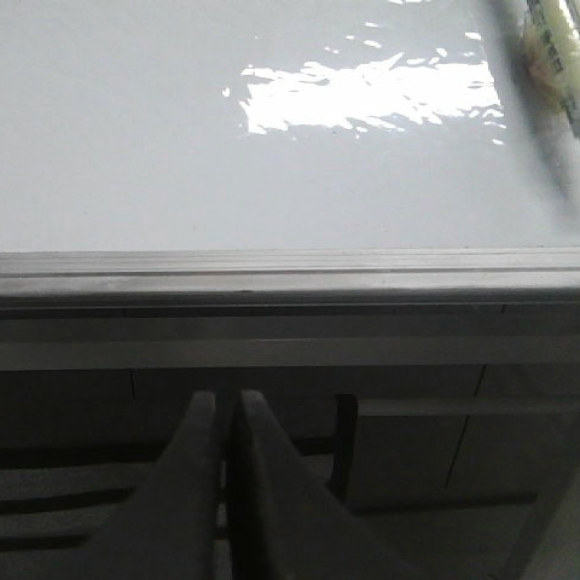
Tell me whether the hand should shift up or down, as the wrist camera sees it, to point at the black marker near 570,79.
[A] up
[B] down
A

What's the sideways correction so the jaws line up with the black marker near 570,79?
[A] right: 0.139 meters
[B] left: 0.139 meters
A

